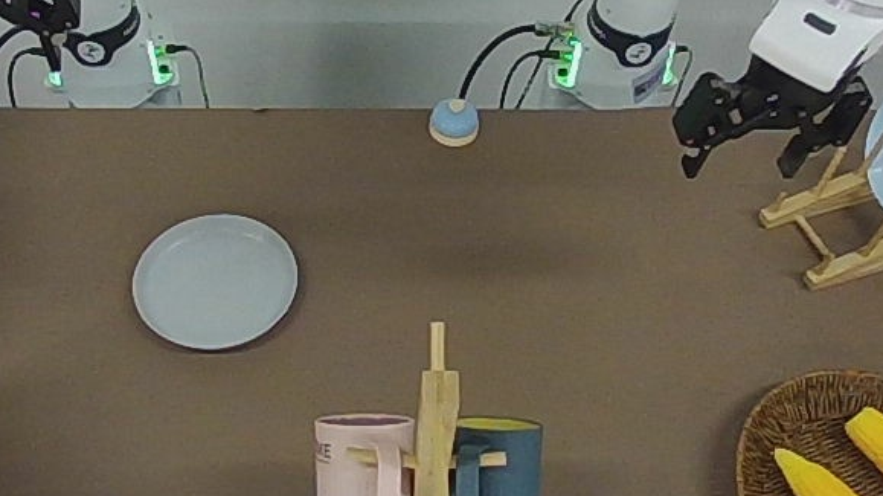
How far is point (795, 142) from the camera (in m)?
0.81
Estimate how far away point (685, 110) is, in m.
0.77
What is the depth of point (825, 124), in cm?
80.0
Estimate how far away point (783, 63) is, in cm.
64.5
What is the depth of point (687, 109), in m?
0.77
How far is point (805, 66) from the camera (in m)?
0.64
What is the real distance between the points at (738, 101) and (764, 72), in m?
0.03
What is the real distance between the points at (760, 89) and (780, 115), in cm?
3.0
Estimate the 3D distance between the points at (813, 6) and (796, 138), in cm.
19.2
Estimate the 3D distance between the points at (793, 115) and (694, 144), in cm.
7.9
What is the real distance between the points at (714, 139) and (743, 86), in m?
0.05
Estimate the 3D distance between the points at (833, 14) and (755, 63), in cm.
9.1
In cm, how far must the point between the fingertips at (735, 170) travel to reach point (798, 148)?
5.3
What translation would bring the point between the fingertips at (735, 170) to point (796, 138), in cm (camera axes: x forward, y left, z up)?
-1.8, -4.6, 2.6
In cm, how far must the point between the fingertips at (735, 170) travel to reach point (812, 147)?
6.4
